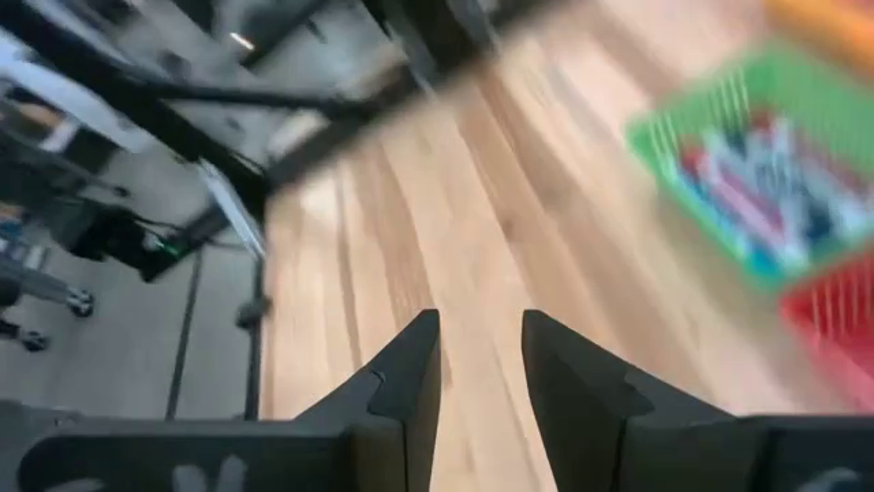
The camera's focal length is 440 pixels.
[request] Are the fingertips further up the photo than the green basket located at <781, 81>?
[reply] No.
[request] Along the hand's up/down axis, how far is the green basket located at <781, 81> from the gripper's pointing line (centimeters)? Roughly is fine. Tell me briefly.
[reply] Jog 6 centimeters up.
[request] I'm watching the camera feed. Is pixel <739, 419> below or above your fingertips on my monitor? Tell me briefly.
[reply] In the photo, pixel <739, 419> is below the fingertips.
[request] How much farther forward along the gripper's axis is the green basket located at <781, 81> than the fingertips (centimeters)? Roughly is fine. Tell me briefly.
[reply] Something like 24 centimeters.
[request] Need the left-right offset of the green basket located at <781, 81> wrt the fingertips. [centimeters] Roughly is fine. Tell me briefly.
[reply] Something like 23 centimeters to the right.
